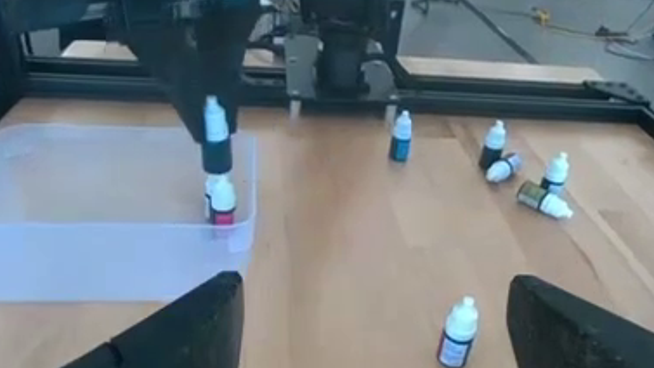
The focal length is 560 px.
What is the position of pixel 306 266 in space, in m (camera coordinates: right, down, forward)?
(-0.015, 0.060, 0.407)

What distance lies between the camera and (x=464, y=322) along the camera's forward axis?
32.2 centimetres

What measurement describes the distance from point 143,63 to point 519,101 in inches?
19.14

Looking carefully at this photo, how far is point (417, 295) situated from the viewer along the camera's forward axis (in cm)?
39.1

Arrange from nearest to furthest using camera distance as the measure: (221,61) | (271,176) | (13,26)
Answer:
(13,26), (221,61), (271,176)

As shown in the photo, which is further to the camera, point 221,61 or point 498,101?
point 498,101

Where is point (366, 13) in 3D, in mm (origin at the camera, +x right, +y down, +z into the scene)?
(41, -176, 587)

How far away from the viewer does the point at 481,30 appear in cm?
373.6

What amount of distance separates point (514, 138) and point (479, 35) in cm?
323.1

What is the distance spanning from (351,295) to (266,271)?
0.209 feet

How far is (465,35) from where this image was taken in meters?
3.609

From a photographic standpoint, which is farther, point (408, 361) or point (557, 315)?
point (408, 361)

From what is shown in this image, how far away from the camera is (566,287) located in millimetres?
411

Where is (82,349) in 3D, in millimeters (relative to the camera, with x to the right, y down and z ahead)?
(-145, 98, 326)

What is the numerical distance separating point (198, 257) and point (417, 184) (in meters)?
0.242

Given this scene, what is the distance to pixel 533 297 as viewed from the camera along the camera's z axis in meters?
0.093

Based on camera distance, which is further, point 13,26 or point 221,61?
point 221,61

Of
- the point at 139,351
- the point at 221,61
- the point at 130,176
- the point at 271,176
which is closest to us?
the point at 139,351

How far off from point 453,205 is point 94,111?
381 mm

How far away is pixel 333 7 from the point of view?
0.581 m

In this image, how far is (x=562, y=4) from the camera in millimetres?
4215

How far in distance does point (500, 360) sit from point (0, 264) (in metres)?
0.311

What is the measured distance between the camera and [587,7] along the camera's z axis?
164.72 inches
